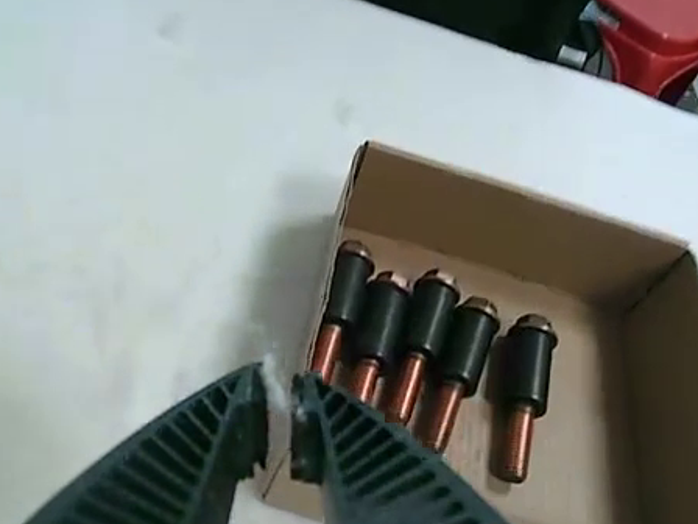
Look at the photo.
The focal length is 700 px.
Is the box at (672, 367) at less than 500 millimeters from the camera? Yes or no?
Yes.
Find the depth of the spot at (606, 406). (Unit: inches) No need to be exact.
12
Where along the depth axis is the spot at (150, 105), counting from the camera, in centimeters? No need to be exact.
34
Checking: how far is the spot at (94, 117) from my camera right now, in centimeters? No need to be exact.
33
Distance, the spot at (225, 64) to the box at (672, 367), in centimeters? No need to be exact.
26
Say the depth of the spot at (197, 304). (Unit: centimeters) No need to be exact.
28
